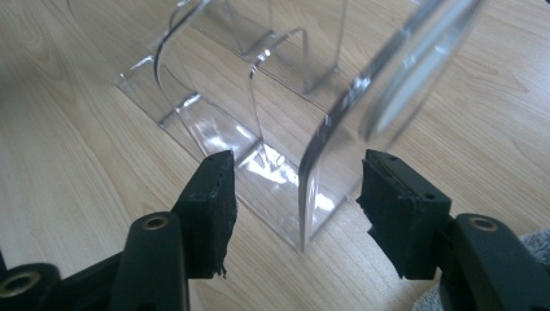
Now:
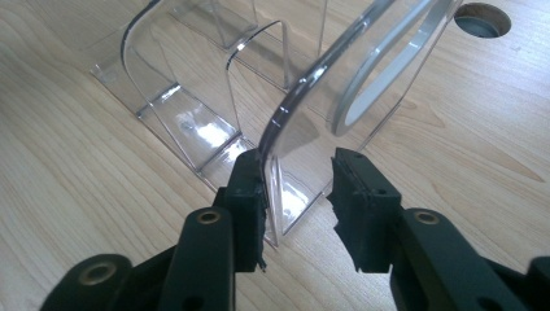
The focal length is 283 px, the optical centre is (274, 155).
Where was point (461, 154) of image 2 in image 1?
[544, 117]
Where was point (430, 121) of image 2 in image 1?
[511, 85]
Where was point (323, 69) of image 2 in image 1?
moved
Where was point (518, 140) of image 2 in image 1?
out of view
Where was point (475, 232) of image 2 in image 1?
out of view
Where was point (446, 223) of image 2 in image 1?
on the gripper
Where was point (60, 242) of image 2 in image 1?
[166, 160]
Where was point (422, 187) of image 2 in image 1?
[501, 142]
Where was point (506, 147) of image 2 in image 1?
out of view
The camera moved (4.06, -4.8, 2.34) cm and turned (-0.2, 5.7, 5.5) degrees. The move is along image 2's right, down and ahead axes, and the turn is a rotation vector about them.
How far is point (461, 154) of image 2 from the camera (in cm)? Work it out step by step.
Same point in image 1: (544, 117)
Lens distortion: small
Without the rotation = (544, 117) rotated by (0.2, -5.7, -5.5) degrees = (491, 97)
Disparity in y = 97 − 154 = -57 px
Pixels from centre = 97 − 155 = -58 px
Depth = (focal length × move down − pixels from centre × move ahead) / disparity = (283 × (-4.8) − (-58) × 2.34) / (-57) = (-1358.4 − (-135.72)) / (-57) = -1222.68 / (-57) = 21.5 cm
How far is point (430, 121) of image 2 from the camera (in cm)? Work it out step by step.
Same point in image 1: (511, 85)
Lens distortion: small
Without the rotation = (511, 85) rotated by (0.2, -5.7, -5.5) degrees = (460, 69)
Disparity in y = 69 − 121 = -52 px
Pixels from centre = 69 − 155 = -86 px
Depth = (focal length × move down − pixels from centre × move ahead) / disparity = (283 × (-4.8) − (-86) × 2.34) / (-52) = (-1358.4 − (-201.24)) / (-52) = -1157.16 / (-52) = 22.3 cm
